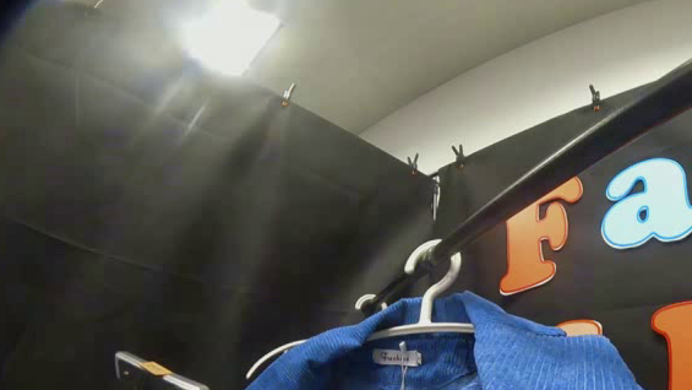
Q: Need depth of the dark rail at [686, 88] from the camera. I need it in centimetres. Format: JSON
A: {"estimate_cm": 10.5}
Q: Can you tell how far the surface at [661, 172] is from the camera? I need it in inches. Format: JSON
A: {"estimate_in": 25.3}
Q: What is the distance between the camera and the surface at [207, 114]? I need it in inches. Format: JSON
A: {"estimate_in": 46.6}
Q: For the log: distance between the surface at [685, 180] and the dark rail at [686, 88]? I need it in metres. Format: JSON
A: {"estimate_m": 0.724}
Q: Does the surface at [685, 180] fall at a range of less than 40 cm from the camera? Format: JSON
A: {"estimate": false}
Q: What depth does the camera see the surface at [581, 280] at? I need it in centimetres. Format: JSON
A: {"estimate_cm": 71.7}
